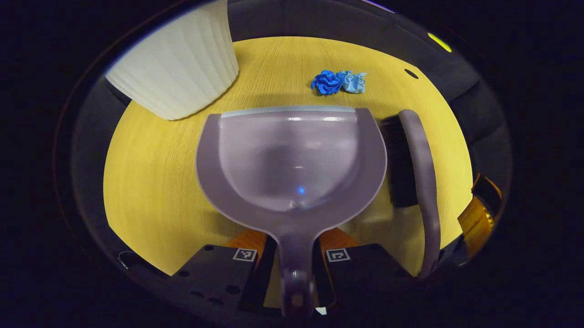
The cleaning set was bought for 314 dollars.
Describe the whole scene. A wide-angle view shows a light wood-look table with a purple dustpan held up in front of the camera and a matching brush with dark bristles beside it. Crumpled blue pieces lie toward the back of the table, and a white ribbed object stands at the upper left. The surroundings are dark.
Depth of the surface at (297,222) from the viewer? Close to 125 mm.
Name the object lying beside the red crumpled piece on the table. The crumpled pieces are blue, not red.
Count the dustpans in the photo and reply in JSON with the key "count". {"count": 1}
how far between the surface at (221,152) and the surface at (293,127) My estimate is 97 mm.
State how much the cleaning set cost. The cleaning set cost 314 dollars.
